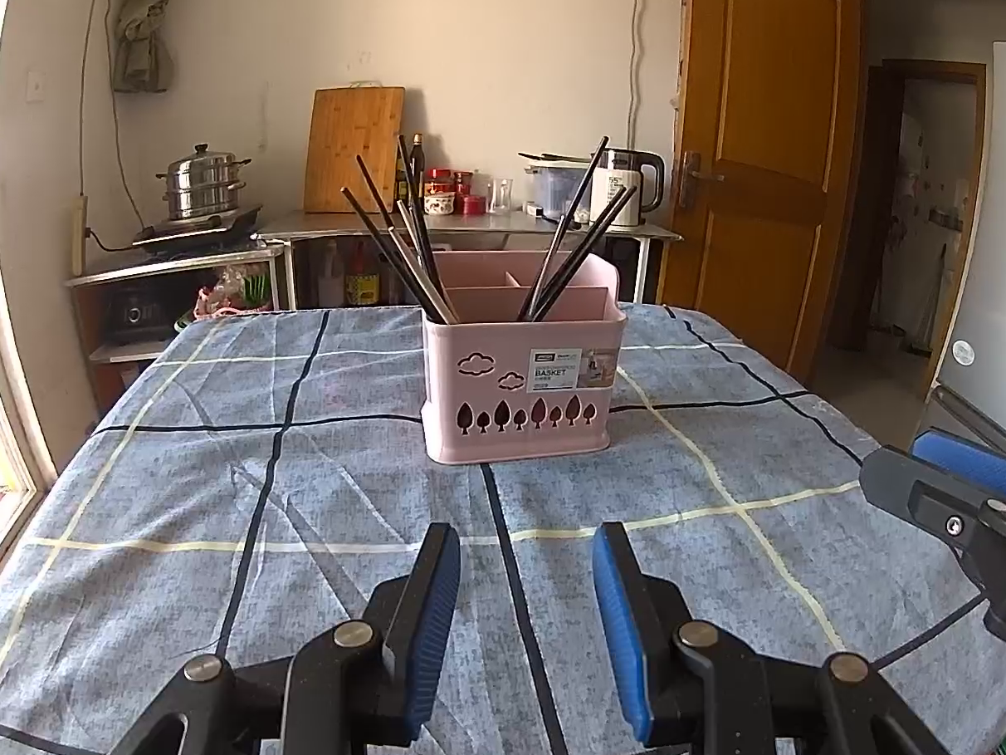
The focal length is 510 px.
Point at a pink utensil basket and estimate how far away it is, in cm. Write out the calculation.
Location: (510, 388)
Endpoints: (424, 357), (616, 358)
Apparent size = sqrt((616 - 424)^2 + (358 - 357)^2) = 192 px
True size ≈ 14.2 cm
Distance from the camera = focal length * true size / apparent size = 510 * 14.2 / 192 = 37.7 cm
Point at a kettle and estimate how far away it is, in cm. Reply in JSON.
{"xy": [621, 167], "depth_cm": 130.8}
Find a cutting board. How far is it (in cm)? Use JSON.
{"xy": [354, 121], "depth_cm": 141.8}
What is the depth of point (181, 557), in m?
0.26
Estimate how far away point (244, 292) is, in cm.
124.6
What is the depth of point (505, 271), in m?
0.42
